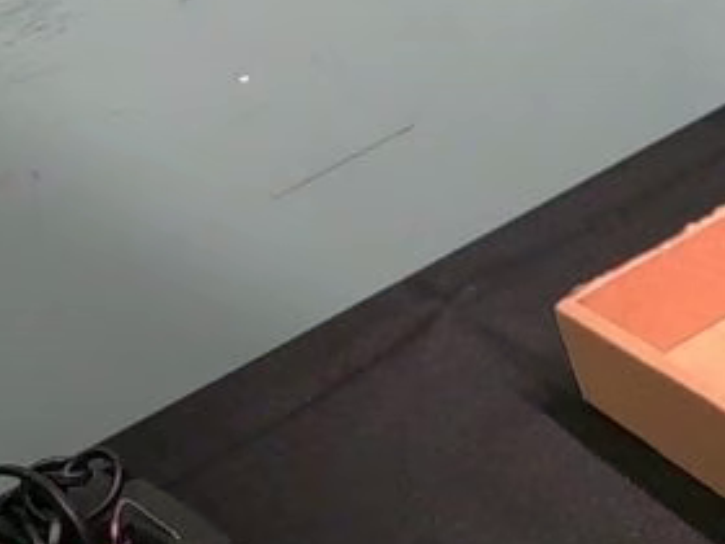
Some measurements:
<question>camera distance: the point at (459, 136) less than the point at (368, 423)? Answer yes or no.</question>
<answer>No.</answer>
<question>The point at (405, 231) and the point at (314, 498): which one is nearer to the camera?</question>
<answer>The point at (314, 498).</answer>
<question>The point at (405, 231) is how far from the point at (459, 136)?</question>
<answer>81 millimeters.</answer>
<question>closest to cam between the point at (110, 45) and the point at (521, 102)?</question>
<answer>The point at (110, 45).</answer>
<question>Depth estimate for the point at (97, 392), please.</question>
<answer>707 millimeters.</answer>
